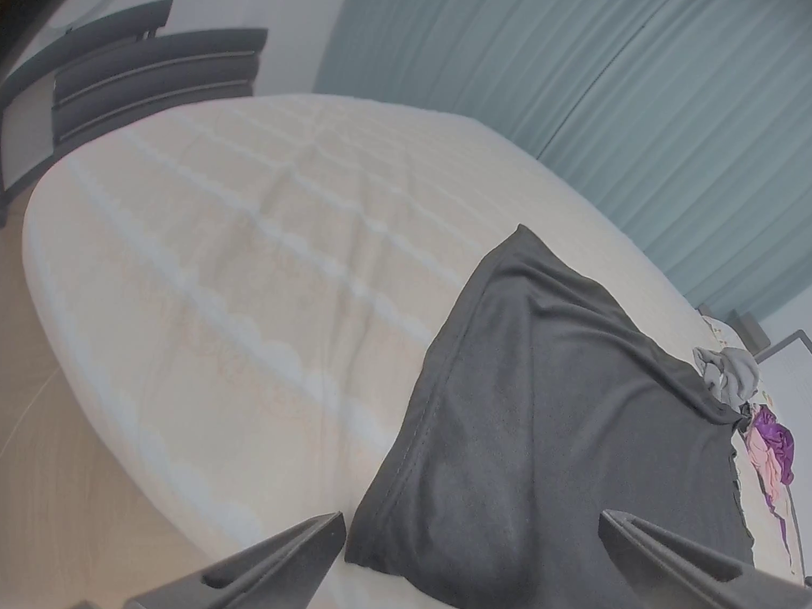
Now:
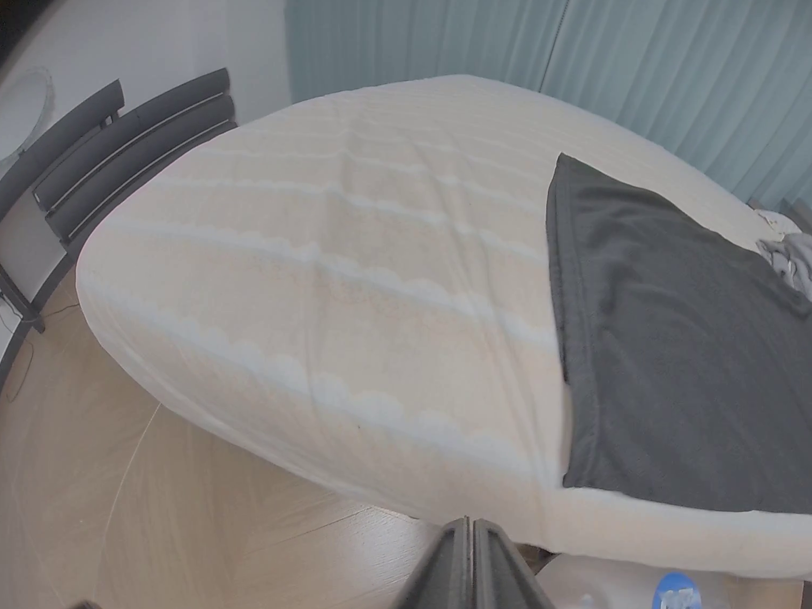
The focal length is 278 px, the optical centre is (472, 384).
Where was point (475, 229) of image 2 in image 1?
[371, 293]
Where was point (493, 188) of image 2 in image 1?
[420, 247]
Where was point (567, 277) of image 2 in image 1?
[451, 371]
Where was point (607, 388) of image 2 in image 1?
[447, 515]
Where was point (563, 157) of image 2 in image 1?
[521, 229]
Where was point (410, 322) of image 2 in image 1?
[248, 393]
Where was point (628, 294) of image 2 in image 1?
[519, 401]
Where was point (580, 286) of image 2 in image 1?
[462, 384]
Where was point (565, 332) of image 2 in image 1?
[421, 438]
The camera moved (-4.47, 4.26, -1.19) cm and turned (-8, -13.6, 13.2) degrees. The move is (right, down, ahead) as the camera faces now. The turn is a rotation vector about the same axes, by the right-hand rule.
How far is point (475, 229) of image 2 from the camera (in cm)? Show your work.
Same point in image 1: (371, 293)
Lens distortion: too large to triangulate
Depth by eye ≈ 19.8 cm
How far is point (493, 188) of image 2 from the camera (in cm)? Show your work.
Same point in image 1: (420, 247)
Lens distortion: too large to triangulate
Depth by eye ≈ 23.7 cm
